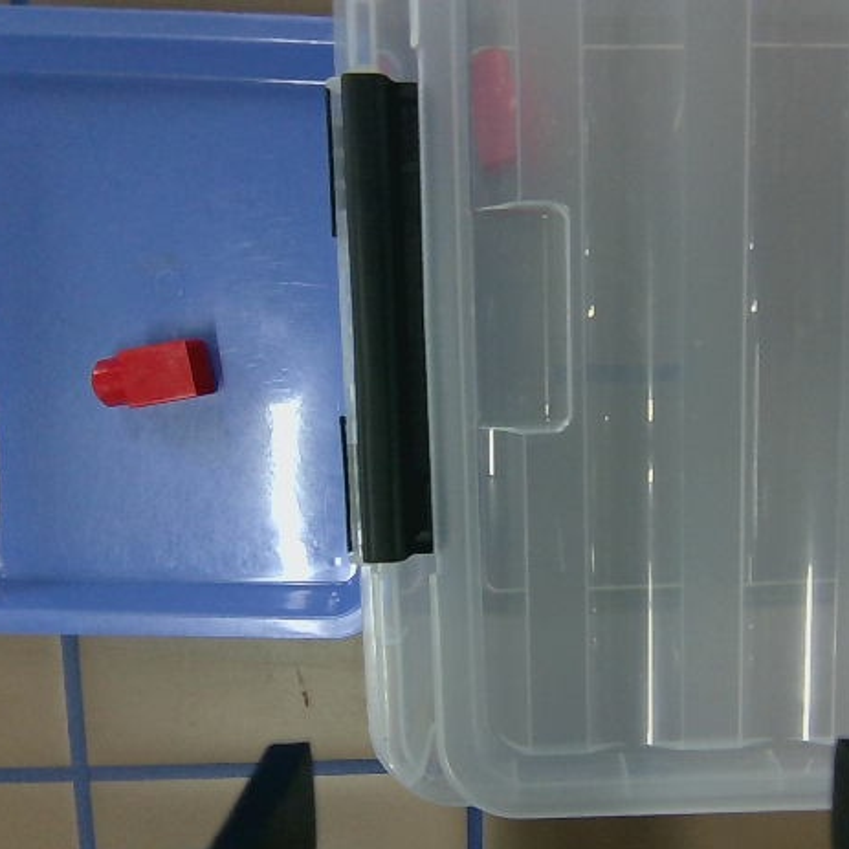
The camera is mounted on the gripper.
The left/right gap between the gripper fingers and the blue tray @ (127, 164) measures 0.22 meters to the left.
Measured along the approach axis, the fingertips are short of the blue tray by 0.32 meters.
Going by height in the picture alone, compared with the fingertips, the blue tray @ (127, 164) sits higher.
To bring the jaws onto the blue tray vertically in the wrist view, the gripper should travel 0.18 meters up.
